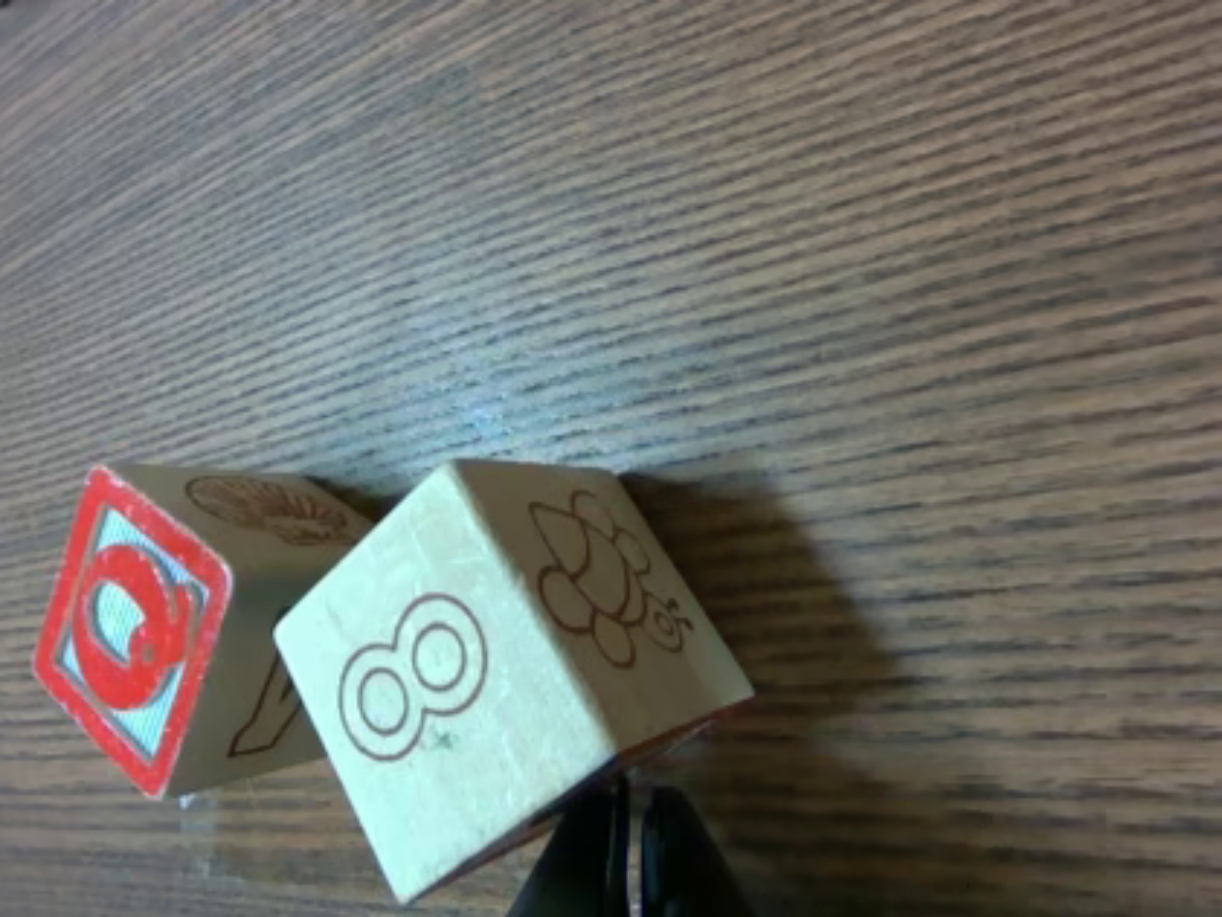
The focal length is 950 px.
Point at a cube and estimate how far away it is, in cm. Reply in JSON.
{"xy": [509, 660], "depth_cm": 8.1}
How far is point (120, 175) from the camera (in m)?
0.16
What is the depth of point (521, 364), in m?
0.12
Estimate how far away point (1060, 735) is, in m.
0.09
